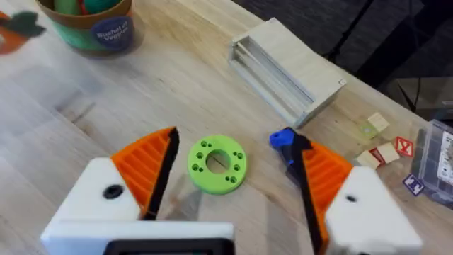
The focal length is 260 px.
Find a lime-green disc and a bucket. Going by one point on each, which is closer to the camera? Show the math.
Lime-green disc: at (216, 183), depth ~ 36.3 cm
Bucket: at (98, 34), depth ~ 40.1 cm
Compare the depths: 36.3 < 40.1
Closer: lime-green disc
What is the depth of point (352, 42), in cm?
187.4
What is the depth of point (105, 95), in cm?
42.4
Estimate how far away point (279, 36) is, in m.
0.469
